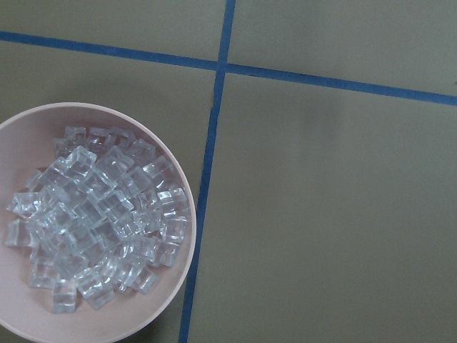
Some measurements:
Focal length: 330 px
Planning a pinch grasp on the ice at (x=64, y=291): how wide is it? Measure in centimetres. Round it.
About 2 centimetres.
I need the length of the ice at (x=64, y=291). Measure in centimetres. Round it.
About 3 centimetres.
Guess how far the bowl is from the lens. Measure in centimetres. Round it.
About 29 centimetres.
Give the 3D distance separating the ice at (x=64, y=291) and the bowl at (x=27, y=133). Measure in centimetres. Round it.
About 15 centimetres.
